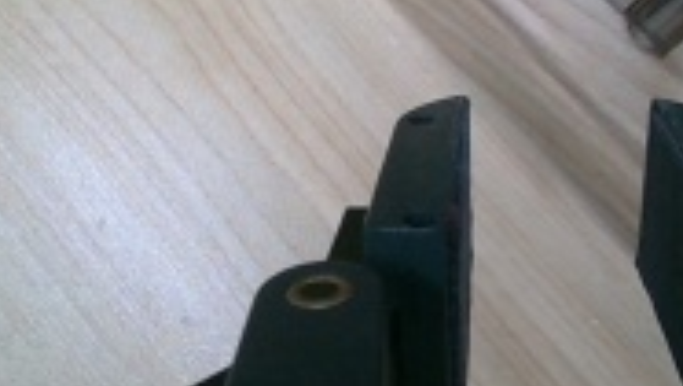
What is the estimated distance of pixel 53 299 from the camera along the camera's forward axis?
0.18 metres

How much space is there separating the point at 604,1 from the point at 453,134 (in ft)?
0.30

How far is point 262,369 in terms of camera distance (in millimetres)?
64

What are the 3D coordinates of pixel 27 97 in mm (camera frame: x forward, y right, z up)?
(185, -66, 21)

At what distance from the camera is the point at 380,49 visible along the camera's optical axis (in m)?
0.17

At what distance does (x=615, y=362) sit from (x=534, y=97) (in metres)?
0.06

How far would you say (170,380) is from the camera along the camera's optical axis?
0.17 m

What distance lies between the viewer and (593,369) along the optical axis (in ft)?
0.50

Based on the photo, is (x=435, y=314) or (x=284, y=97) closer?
(x=435, y=314)

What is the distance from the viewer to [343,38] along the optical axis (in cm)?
17.3

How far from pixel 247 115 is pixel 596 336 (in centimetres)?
8.5

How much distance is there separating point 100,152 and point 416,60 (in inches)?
2.72

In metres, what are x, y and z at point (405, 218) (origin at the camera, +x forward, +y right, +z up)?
(0.076, 0.006, -0.002)

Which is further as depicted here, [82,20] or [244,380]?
[82,20]

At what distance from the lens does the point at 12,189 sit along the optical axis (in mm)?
182

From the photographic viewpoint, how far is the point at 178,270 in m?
0.17

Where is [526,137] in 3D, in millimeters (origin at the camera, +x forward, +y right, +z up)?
(162, 39, 11)

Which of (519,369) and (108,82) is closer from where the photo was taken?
(519,369)

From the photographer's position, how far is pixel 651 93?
0.519 feet

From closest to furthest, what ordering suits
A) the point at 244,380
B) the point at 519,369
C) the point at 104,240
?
the point at 244,380
the point at 519,369
the point at 104,240

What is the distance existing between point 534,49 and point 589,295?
53mm

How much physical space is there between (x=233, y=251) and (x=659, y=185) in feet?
0.33

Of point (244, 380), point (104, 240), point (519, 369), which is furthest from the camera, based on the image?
point (104, 240)
